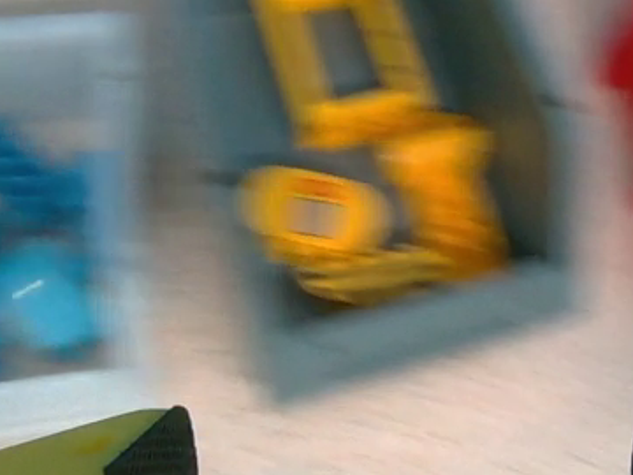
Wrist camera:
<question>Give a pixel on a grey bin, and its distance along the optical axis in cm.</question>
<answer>column 426, row 329, 30.0 cm</answer>
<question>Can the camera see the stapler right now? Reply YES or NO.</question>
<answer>NO.</answer>
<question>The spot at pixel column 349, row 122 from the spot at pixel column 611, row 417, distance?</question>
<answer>Around 20.6 cm.</answer>
